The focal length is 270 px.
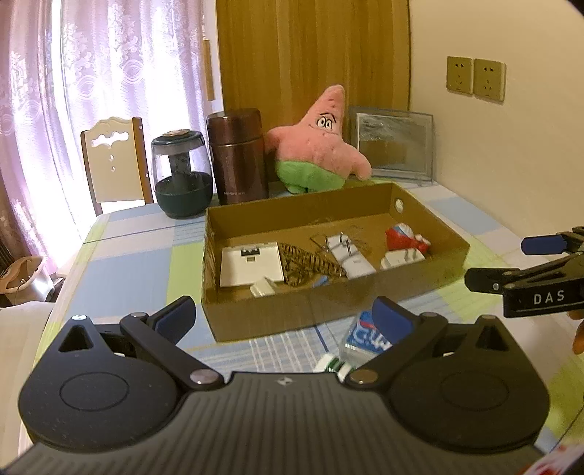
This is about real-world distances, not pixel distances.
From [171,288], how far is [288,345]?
188mm

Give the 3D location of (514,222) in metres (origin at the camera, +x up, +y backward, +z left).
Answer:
(0.021, -0.421, -0.477)

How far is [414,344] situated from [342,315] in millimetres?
238

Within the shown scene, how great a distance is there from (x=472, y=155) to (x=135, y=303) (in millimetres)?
714

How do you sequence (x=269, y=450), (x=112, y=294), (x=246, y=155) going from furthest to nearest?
(x=246, y=155) > (x=112, y=294) > (x=269, y=450)

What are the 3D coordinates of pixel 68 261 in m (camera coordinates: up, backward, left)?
(-0.131, -0.939, 0.978)

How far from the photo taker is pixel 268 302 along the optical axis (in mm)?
260

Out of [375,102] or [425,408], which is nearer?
[425,408]

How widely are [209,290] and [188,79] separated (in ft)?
4.148

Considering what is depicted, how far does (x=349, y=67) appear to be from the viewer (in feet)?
1.842

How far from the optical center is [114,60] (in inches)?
37.13

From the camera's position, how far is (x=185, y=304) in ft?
0.389

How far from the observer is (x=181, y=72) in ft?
3.678

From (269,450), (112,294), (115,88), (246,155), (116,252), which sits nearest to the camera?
(269,450)

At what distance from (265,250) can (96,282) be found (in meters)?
0.287

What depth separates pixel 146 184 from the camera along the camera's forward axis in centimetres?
107.1

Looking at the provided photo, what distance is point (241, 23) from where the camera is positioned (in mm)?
446

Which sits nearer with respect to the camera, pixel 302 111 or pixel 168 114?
pixel 302 111

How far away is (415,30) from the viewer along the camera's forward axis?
20.52 inches

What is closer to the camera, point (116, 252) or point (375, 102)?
point (116, 252)

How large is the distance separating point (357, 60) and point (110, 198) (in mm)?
1176

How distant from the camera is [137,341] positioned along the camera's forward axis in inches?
2.81

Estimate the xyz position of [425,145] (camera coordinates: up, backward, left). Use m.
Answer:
(0.216, -0.593, -0.349)
